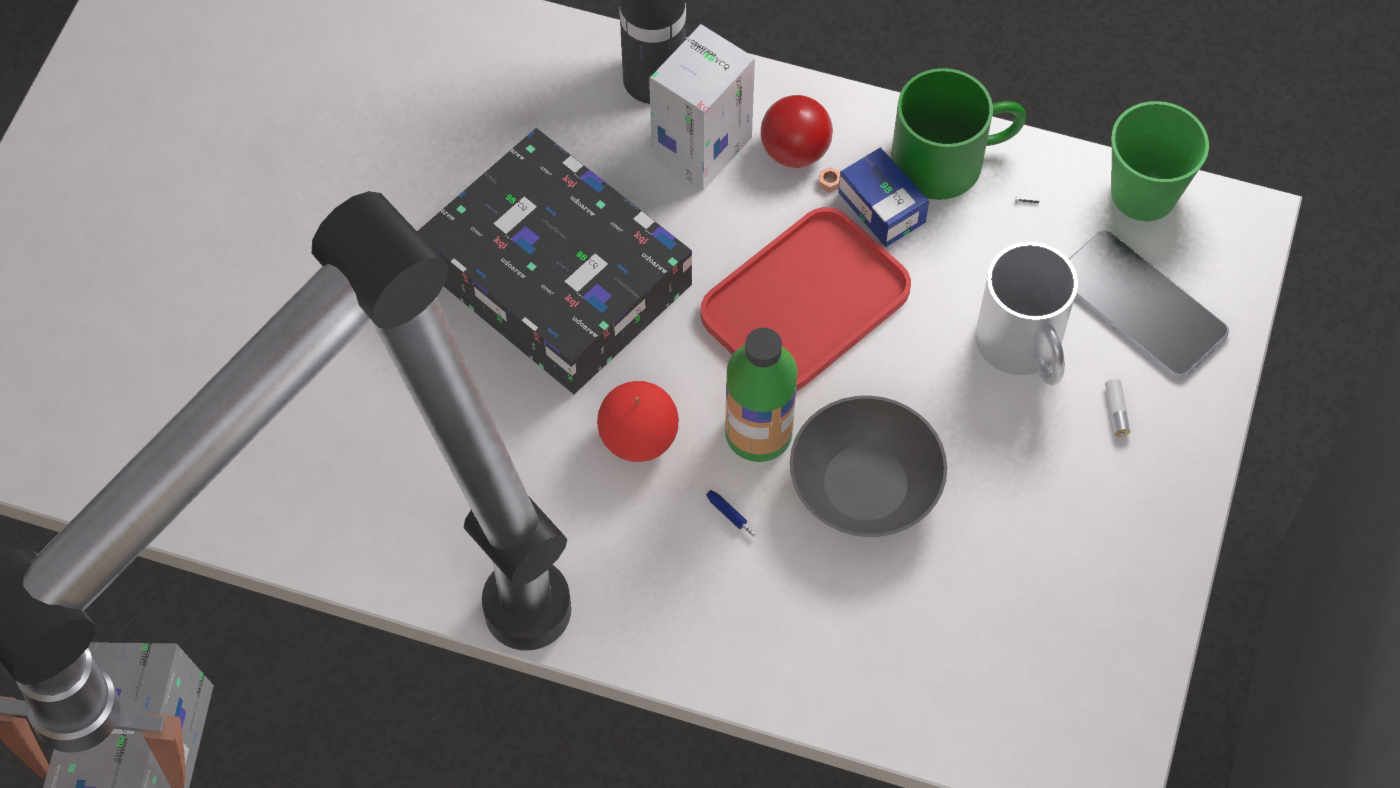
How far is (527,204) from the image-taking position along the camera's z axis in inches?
81.18

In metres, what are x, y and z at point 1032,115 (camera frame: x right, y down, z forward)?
(0.433, -0.363, 3.025)

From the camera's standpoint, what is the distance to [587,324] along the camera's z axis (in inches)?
78.93

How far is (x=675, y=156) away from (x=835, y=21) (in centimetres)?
102.9

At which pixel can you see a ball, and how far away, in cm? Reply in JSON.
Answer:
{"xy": [796, 131], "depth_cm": 210.0}

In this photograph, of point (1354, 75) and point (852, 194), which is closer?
point (852, 194)

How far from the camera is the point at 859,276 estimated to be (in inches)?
82.51

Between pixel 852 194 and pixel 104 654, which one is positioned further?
pixel 852 194

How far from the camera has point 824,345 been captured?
2.062 metres

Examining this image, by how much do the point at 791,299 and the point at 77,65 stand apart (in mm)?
722

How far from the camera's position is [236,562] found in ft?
6.449

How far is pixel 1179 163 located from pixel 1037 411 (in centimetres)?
28.0

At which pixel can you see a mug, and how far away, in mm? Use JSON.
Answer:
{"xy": [947, 131], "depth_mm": 2169}

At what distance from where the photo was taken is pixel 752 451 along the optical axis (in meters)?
1.995

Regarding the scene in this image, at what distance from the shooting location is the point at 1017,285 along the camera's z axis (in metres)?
2.059

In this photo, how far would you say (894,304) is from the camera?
6.796ft

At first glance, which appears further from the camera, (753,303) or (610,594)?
(753,303)

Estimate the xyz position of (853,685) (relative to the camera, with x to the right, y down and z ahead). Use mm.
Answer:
(127, 240, 1915)

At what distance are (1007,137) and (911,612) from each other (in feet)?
1.552
